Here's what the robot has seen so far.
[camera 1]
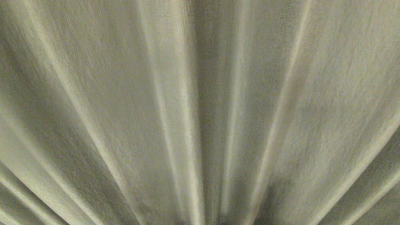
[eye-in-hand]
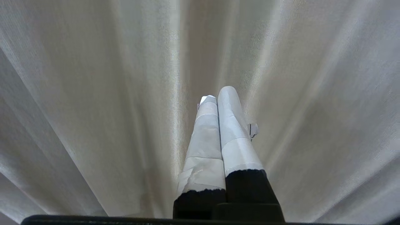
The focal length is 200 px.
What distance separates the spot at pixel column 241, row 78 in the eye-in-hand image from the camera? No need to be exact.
28 cm
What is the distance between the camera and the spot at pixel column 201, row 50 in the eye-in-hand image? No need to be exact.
25 cm
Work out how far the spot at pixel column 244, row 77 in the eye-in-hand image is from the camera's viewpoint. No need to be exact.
28 cm
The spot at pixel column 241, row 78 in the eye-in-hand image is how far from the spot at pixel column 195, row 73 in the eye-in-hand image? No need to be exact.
6 cm
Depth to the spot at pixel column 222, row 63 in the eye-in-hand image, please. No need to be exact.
26 cm
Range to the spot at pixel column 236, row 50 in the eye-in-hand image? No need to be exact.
26 cm
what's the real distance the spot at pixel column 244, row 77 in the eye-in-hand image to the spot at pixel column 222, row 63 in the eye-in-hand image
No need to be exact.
4 cm
